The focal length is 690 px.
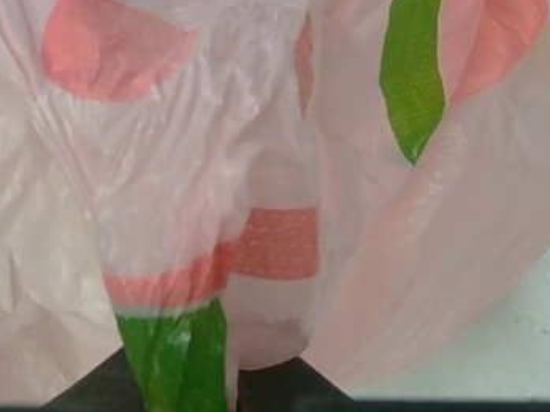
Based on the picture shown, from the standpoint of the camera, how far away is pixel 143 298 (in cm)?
8.3

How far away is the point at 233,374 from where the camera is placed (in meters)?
0.085

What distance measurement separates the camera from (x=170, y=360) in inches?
3.22

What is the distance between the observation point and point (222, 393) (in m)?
0.082

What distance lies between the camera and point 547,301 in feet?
0.964
